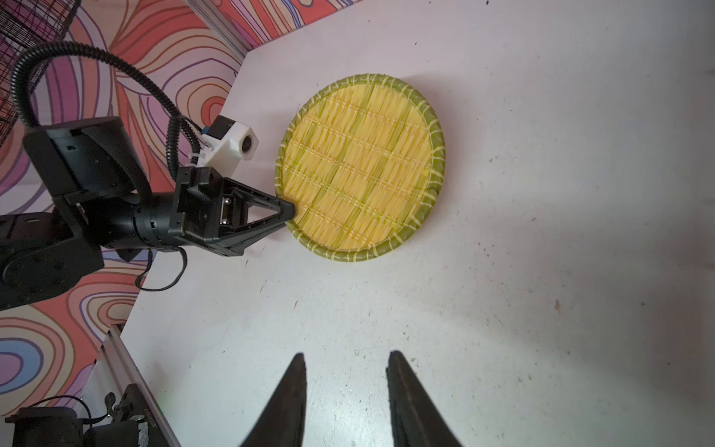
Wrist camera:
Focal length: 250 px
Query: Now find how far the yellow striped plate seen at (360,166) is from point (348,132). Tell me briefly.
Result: About 0.045 m, straight-line.
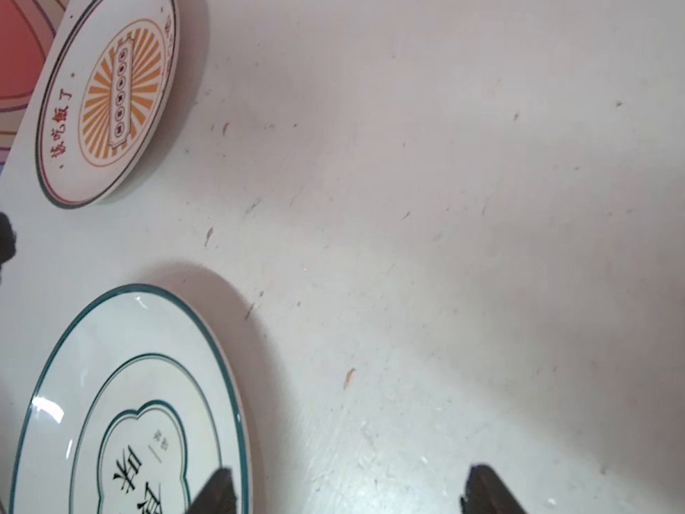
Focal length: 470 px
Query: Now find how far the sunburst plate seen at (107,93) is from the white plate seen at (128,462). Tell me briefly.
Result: About 0.254 m, straight-line.
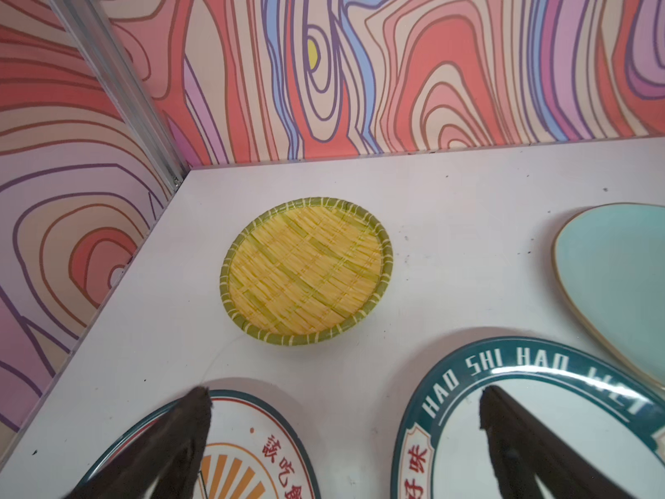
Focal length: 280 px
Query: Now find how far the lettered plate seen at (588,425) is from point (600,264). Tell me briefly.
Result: About 0.152 m, straight-line.
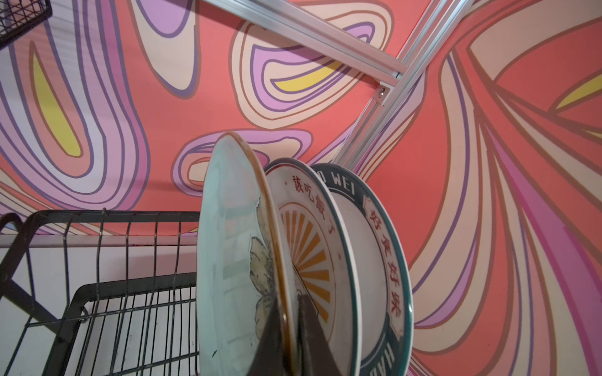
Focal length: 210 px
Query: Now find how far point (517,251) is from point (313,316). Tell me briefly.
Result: About 0.254 m, straight-line.
